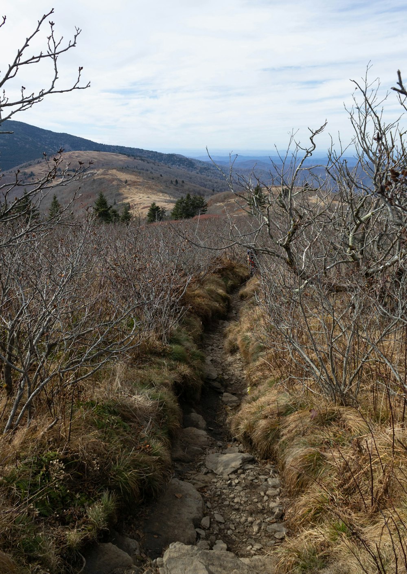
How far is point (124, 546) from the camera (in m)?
3.02
